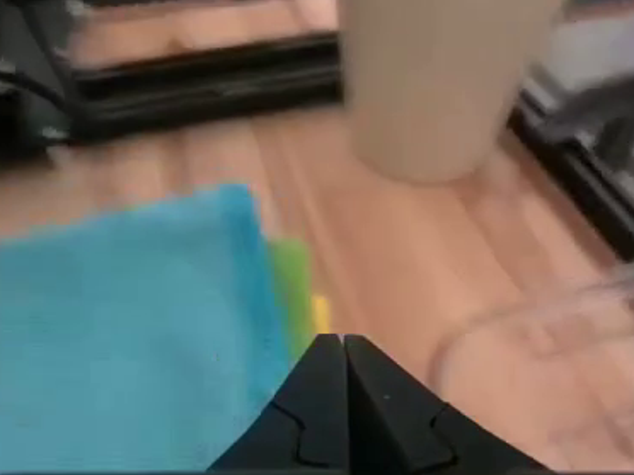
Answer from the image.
**Question:** So how far away from us is the point at (510, 74) in this picture?
Options: 7 inches | 12 inches
**Answer:** 12 inches

**Question:** Which would the camera see as farther away: the point at (316, 67) or the point at (622, 94)?
Options: the point at (622, 94) | the point at (316, 67)
**Answer:** the point at (316, 67)

**Question:** Between the point at (118, 97) and the point at (426, 137), which is nearer the lens?
Options: the point at (118, 97) | the point at (426, 137)
**Answer:** the point at (426, 137)

**Question:** distance from camera to the point at (304, 111)?
Options: 29 inches | 9 inches | 17 inches
**Answer:** 17 inches

**Question:** Depth estimate for the point at (493, 208), please.
Options: 14 inches | 6 inches
**Answer:** 14 inches

**Question:** How far is the point at (493, 208) located from the point at (118, 97)?
Options: 11 inches | 21 inches | 5 inches
**Answer:** 11 inches

**Question:** what's the real distance the point at (316, 67) to the point at (510, 74)
Options: 2 inches | 4 inches | 3 inches | 7 inches
**Answer:** 7 inches

